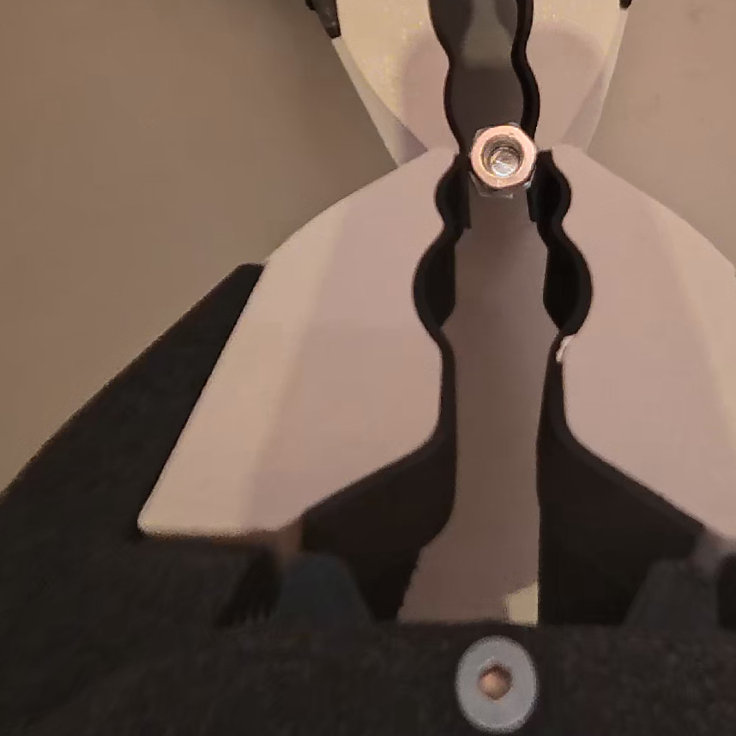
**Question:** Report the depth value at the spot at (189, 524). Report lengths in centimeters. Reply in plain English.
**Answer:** The depth of the spot at (189, 524) is 7.2 centimeters.

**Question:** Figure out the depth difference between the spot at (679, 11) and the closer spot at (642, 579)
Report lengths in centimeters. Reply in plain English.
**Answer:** From the viewpoint, the spot at (679, 11) is farther than the spot at (642, 579) by approximately 16.1 centimeters.

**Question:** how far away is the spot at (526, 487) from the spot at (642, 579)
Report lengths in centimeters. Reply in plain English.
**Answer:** In the real scene, the spot at (642, 579) and the spot at (526, 487) are separated by 19.4 centimeters, point to point.

